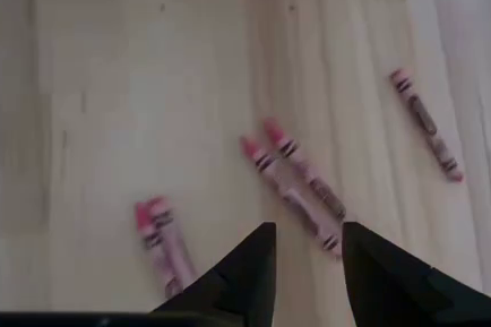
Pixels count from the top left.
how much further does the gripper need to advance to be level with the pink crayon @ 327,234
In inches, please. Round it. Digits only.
4
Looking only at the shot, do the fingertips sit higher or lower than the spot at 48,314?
Higher.
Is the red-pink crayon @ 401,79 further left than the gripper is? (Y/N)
N.
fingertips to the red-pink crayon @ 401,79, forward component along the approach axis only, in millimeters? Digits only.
156
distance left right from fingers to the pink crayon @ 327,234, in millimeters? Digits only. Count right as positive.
19
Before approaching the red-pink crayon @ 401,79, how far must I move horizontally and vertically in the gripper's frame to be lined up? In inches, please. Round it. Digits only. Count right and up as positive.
3, 1
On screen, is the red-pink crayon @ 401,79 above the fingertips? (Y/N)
Y.
